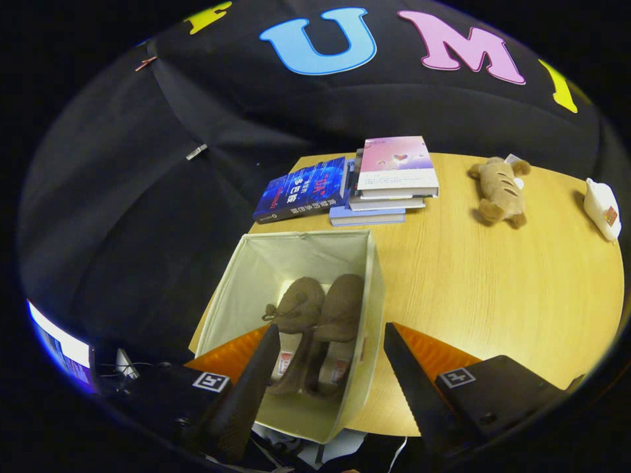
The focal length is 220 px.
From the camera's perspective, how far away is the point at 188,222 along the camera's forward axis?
0.808 metres

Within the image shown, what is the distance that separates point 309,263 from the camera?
0.332m

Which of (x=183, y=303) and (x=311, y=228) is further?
(x=183, y=303)

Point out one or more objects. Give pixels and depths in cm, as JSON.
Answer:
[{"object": "storage box", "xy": [255, 269], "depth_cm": 33.4}, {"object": "plush toy", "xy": [500, 192], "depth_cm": 31.3}, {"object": "wooden table", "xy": [498, 295], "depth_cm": 25.5}]

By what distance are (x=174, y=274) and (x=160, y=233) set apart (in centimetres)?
20.3

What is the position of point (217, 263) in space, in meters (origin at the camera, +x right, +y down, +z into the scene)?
(-0.449, 0.138, 0.911)

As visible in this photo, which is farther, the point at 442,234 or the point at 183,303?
the point at 183,303

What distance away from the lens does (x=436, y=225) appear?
39.8 cm

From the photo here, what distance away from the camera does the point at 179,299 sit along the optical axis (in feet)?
2.517

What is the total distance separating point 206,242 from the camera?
874 mm

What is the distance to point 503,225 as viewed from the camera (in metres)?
0.327

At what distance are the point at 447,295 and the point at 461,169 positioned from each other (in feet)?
1.382

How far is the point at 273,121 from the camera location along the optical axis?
720 millimetres

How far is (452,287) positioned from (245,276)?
342 mm

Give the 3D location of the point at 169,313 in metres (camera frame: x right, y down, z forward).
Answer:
(-0.641, 0.364, 0.718)

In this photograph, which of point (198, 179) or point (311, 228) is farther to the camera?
point (198, 179)

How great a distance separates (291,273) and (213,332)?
0.183 meters

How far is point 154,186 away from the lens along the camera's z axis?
676 millimetres
